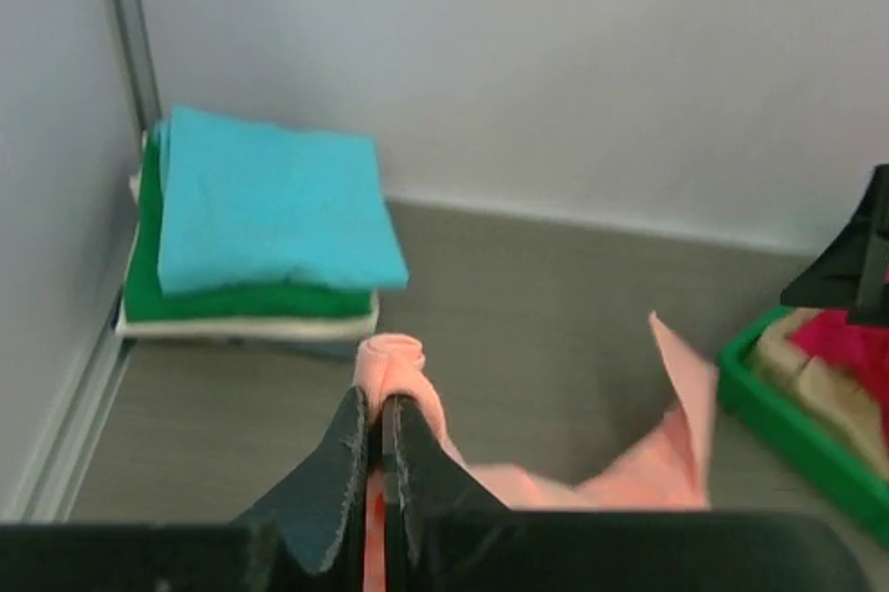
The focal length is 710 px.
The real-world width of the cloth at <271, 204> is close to 20 cm.
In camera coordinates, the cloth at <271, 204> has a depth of 65 cm.
